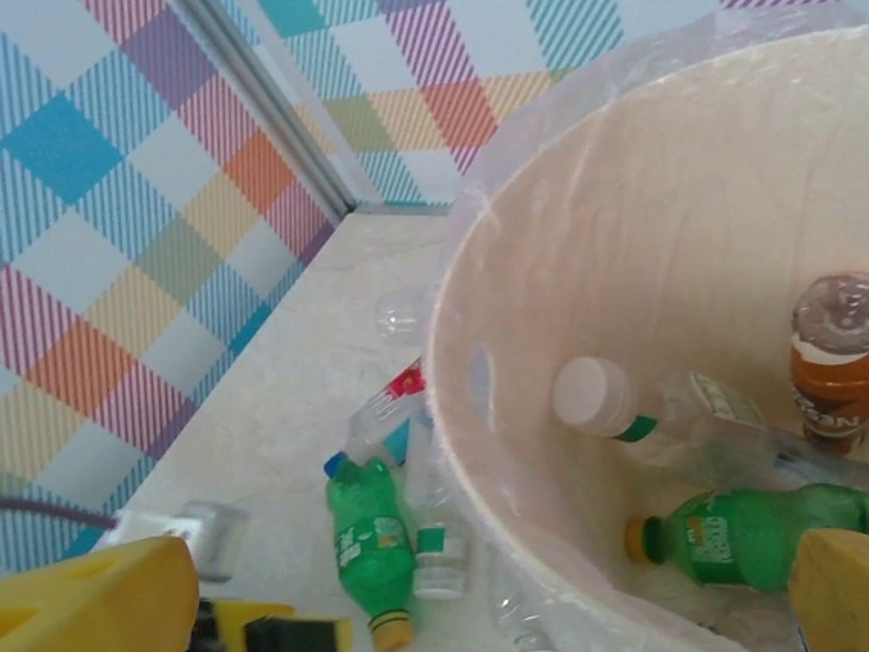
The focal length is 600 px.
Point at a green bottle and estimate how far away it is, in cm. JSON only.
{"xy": [739, 536], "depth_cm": 35.5}
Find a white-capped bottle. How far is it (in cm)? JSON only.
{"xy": [514, 617], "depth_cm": 41.5}
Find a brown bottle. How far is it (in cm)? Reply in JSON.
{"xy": [851, 319], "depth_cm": 31.8}
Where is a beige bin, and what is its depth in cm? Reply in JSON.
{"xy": [650, 237], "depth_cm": 33.9}
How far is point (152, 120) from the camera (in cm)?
72.6
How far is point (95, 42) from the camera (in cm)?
66.5
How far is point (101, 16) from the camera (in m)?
0.667
